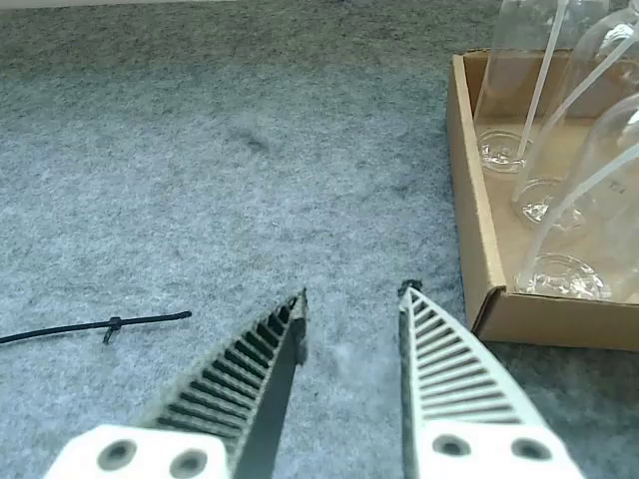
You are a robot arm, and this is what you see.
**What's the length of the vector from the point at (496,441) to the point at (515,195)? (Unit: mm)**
As the crow flies, the point at (496,441) to the point at (515,195) is 187 millimetres.

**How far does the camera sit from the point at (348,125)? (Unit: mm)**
Relative to the camera, the point at (348,125) sits at a depth of 277 millimetres.

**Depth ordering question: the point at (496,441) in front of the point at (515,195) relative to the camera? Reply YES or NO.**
YES

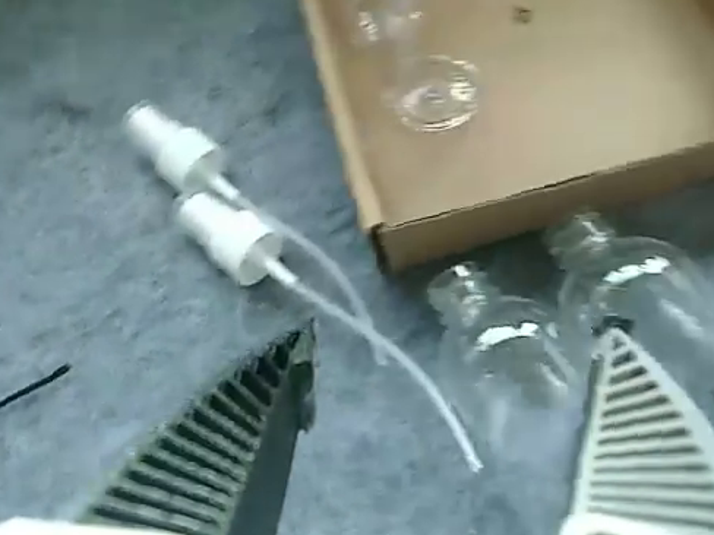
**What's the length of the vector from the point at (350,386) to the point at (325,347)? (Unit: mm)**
As the crow flies, the point at (350,386) to the point at (325,347) is 17 millimetres.

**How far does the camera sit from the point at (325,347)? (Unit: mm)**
Relative to the camera, the point at (325,347) sits at a depth of 235 millimetres.

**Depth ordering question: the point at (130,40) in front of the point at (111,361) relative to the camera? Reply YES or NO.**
NO

